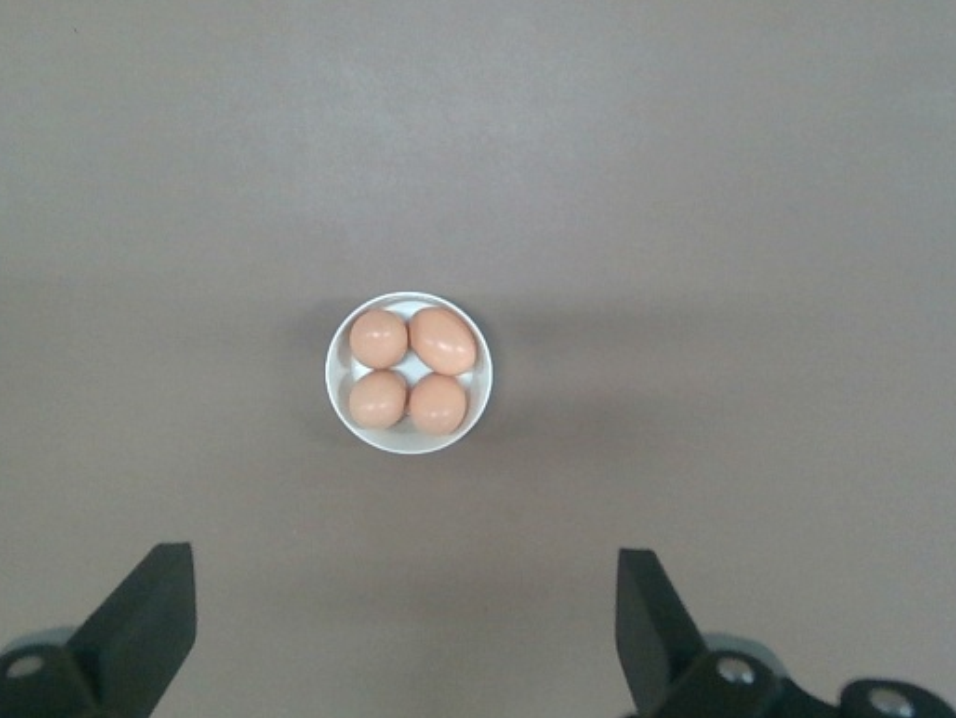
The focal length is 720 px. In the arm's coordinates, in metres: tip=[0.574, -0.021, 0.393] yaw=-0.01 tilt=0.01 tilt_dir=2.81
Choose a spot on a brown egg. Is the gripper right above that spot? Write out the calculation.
Brown egg: pixel (441, 337)
Going straight down, the gripper lands at: (445, 331)
Error right in the image: about -0.003 m
Error up in the image: about -0.004 m
Image right, in the arm's axes = (cos(yaw), sin(yaw)) = (cos(-0.01), sin(-0.01)) = (1.000, -0.010)
Image up, in the arm's axes = (-sin(yaw), cos(yaw)) = (0.010, 1.000)
Move = error right * image right + error up * image up = -0.003 * (1.000, -0.010) + (-0.004) * (0.010, 1.000) = (-0.003, -0.004) m
New position = tip + move = (0.574, -0.021) + (-0.003, -0.004) = (0.571, -0.025) m
Length of the move = sqrt((-0.003)^2 + (-0.004)^2) = 0.005 m
Lined up (within 0.02 m)? 0.005 < 0.02, so yes
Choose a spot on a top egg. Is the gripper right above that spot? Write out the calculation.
Top egg: pixel (378, 330)
Going straight down, the gripper lands at: (445, 331)
Error right in the image: about -0.047 m
Error up in the image: about 0.003 m
Image right, in the arm's axes = (cos(yaw), sin(yaw)) = (cos(-0.01), sin(-0.01)) = (1.000, -0.010)
Image up, in the arm's axes = (-sin(yaw), cos(yaw)) = (0.010, 1.000)
Move = error right * image right + error up * image up = -0.047 * (1.000, -0.010) + 0.003 * (0.010, 1.000) = (-0.047, 0.003) m
New position = tip + move = (0.574, -0.021) + (-0.047, 0.003) = (0.527, -0.018) m
Length of the move = sqrt((-0.047)^2 + 0.003^2) = 0.047 m
Lined up (within 0.02 m)? 0.047 >= 0.02, so no
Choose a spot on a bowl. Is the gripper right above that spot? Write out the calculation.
Bowl: pixel (400, 439)
Going straight down, the gripper lands at: (445, 331)
Error right in the image: about -0.033 m
Error up in the image: about -0.079 m
Image right, in the arm's axes = (cos(yaw), sin(yaw)) = (cos(-0.01), sin(-0.01)) = (1.000, -0.010)
Image up, in the arm's axes = (-sin(yaw), cos(yaw)) = (0.010, 1.000)
Move = error right * image right + error up * image up = -0.033 * (1.000, -0.010) + (-0.079) * (0.010, 1.000) = (-0.034, -0.079) m
New position = tip + move = (0.574, -0.021) + (-0.034, -0.079) = (0.540, -0.100) m
Length of the move = sqrt((-0.034)^2 + (-0.079)^2) = 0.086 m
Lined up (within 0.02 m)? 0.086 >= 0.02, so no
